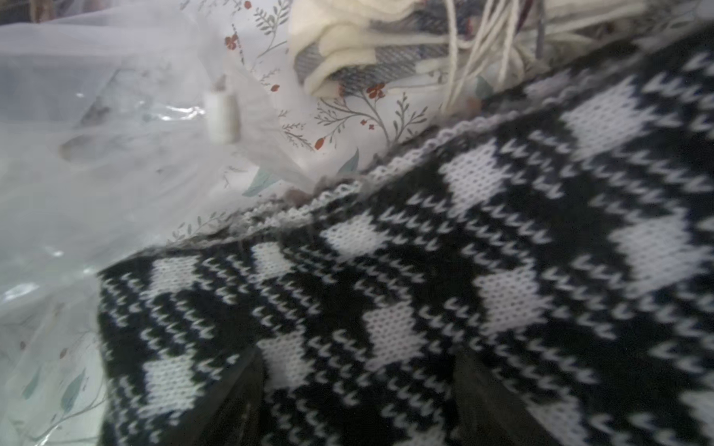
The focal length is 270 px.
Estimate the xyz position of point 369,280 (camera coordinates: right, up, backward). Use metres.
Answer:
(0.005, -0.020, -0.103)

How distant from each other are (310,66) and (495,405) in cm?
17.8

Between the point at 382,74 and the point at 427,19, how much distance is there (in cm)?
4.0

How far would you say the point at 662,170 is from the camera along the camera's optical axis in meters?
0.083

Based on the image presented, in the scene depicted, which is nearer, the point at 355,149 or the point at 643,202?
the point at 643,202

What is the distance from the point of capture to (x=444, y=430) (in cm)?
9.1

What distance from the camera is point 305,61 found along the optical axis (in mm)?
164

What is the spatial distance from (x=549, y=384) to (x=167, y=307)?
140 mm

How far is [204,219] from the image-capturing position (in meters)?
0.198

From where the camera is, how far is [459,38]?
137mm

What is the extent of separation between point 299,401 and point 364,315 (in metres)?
0.036

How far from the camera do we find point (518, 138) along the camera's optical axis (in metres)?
0.097

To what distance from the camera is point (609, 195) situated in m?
0.087

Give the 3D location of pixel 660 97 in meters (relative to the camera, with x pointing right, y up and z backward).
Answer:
(0.100, 0.039, -0.086)

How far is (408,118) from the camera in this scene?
0.168 m

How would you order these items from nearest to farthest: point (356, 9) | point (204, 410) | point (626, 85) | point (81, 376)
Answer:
point (204, 410)
point (626, 85)
point (356, 9)
point (81, 376)

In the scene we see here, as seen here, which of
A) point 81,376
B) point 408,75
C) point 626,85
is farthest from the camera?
point 81,376

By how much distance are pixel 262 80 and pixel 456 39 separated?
0.147 meters

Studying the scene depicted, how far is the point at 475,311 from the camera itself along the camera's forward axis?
95 millimetres

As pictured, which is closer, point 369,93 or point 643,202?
point 643,202

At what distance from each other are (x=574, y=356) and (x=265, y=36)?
268 mm

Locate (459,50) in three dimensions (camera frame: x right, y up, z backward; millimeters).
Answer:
(56, 88, -142)

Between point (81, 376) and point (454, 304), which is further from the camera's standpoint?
point (81, 376)
